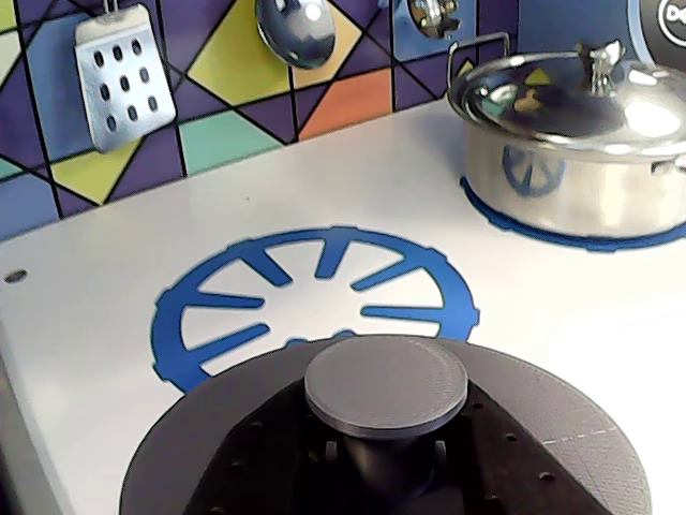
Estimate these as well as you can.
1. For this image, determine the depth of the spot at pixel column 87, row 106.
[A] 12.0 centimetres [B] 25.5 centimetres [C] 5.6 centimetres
B
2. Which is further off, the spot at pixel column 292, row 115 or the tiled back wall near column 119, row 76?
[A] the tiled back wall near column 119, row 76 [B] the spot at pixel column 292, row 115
B
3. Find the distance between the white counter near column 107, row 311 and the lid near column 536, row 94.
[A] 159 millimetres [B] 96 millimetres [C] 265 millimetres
A
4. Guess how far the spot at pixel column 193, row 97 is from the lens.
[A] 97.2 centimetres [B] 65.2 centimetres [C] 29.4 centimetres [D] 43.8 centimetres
C
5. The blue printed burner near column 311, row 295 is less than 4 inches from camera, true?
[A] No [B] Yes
A
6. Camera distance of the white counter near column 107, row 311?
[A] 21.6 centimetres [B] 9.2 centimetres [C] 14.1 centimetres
A
